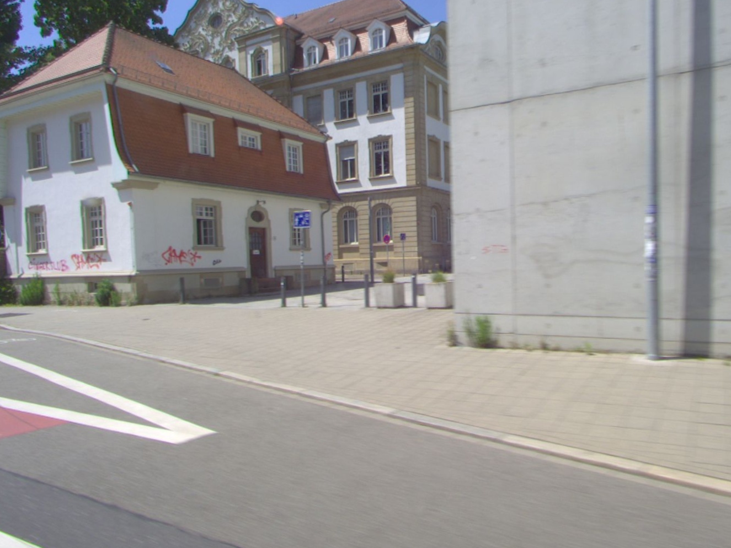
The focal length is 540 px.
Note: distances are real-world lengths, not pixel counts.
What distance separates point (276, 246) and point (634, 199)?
20.3 metres

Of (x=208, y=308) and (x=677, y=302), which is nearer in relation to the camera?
(x=677, y=302)

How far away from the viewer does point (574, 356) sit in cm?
778

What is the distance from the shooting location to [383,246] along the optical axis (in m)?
39.6

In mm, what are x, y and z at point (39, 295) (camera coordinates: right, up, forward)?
(-13017, -848, 23362)

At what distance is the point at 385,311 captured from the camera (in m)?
14.3

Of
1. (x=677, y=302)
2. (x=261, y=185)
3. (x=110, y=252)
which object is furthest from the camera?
(x=261, y=185)

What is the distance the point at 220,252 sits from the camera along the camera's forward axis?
76.6 feet

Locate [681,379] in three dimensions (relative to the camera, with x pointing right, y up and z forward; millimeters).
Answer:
(3845, -1228, 6213)

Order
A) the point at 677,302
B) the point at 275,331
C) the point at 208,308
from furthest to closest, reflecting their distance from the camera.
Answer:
the point at 208,308 > the point at 275,331 > the point at 677,302

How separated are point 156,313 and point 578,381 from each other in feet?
46.7

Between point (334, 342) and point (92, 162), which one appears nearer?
point (334, 342)

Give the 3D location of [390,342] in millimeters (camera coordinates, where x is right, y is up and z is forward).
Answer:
(485, -1209, 9919)

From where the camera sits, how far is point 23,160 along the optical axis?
24253 mm

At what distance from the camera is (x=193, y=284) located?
2208cm

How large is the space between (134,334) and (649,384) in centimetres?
1125

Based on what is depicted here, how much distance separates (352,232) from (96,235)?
72.7 ft

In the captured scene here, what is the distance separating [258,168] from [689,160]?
20760mm

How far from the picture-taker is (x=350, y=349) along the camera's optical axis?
31.6 ft

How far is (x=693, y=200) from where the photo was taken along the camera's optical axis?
6961 mm

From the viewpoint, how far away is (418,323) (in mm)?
11870

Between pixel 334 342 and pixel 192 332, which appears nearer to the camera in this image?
pixel 334 342

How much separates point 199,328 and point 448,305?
6.08 m
